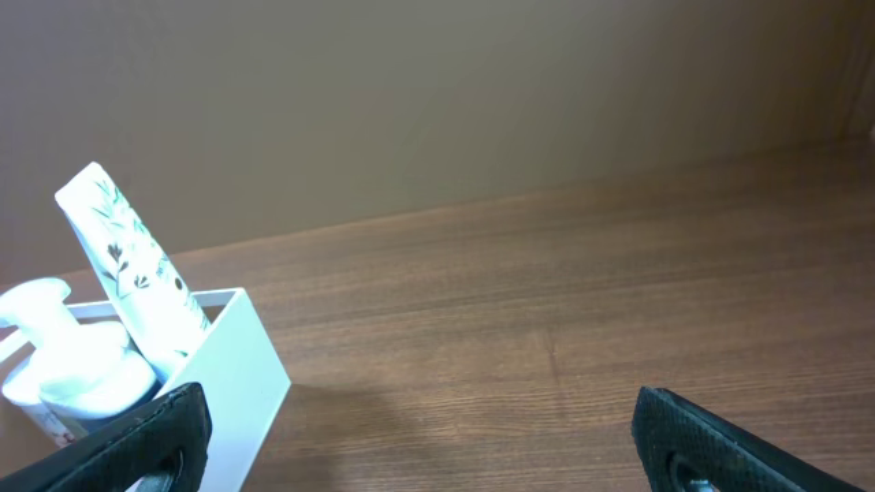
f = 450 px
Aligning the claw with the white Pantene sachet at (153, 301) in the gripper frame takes 17.3 centimeters left and 7.3 centimeters down.
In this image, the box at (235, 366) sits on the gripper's left.
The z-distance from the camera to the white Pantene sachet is 27.1 centimeters.
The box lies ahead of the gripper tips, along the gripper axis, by 17.4 centimeters.
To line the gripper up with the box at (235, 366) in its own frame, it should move 14.0 centimeters left and 13.7 centimeters down.
